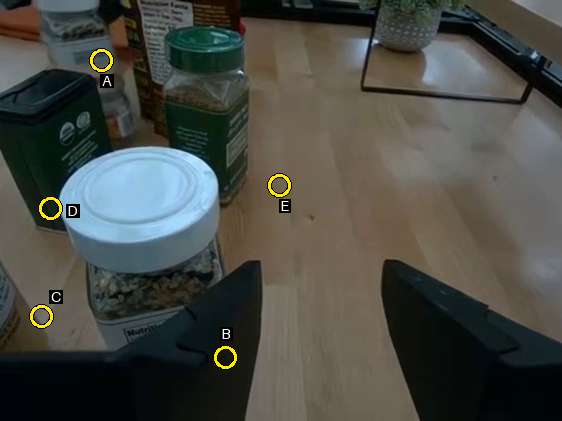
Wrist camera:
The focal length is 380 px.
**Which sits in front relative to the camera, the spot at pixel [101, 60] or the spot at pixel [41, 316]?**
The spot at pixel [41, 316]

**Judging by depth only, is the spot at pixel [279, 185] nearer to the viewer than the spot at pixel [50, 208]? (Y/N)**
N

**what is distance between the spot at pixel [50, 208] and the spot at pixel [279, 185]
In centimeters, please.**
~15.3 centimetres

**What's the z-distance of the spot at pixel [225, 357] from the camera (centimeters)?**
~6.6 centimetres

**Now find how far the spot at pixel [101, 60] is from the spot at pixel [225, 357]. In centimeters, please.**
~26.7 centimetres

